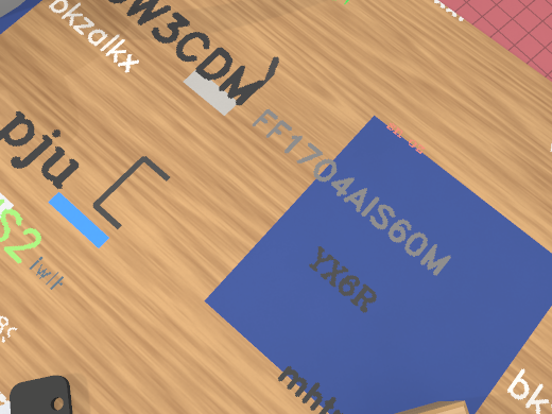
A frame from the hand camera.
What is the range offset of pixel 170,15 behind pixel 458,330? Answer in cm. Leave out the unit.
3.5
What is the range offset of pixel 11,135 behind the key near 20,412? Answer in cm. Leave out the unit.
3.3
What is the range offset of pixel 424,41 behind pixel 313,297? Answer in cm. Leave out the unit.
3.4
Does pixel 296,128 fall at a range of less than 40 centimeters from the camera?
yes
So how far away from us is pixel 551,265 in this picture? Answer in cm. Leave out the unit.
22.2
